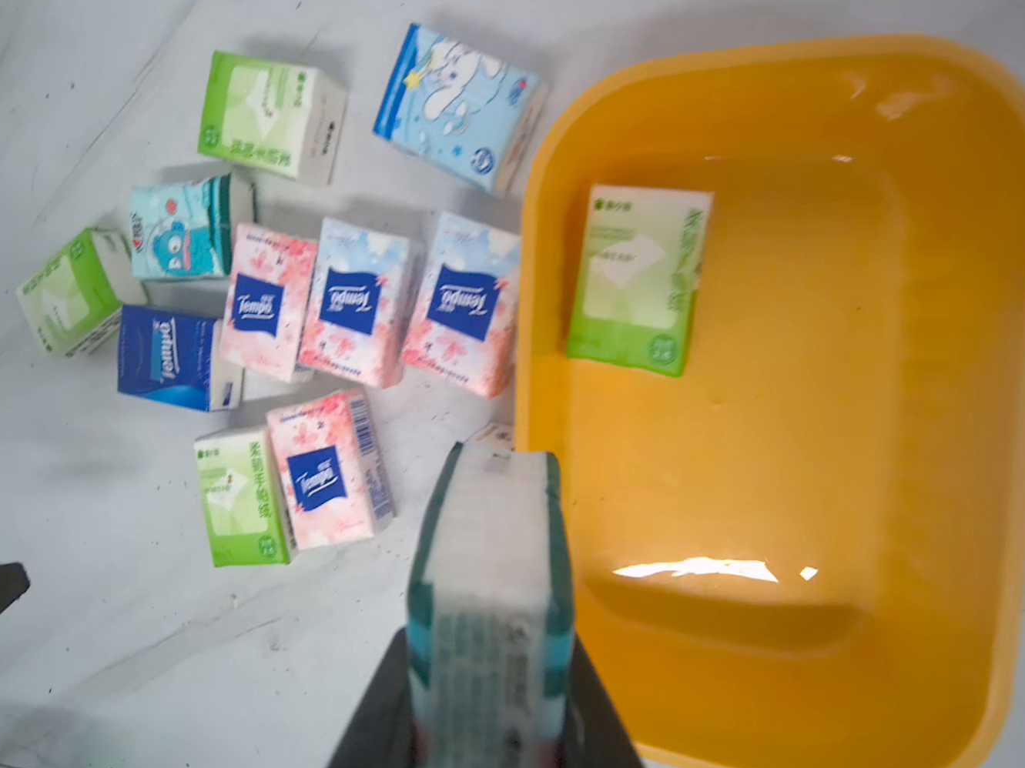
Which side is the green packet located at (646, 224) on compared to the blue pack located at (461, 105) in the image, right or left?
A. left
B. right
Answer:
B
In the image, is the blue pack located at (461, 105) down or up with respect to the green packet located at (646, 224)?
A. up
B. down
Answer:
A
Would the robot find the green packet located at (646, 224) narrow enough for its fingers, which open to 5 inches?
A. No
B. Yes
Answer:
B
